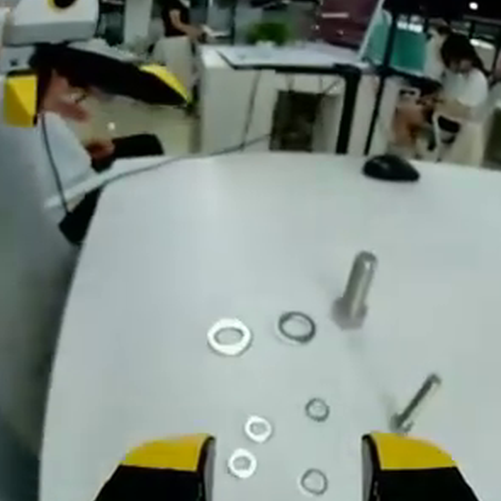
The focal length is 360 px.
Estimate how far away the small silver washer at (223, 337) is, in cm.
29.1
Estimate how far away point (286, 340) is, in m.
0.29
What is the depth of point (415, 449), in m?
0.09
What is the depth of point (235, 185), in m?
0.49
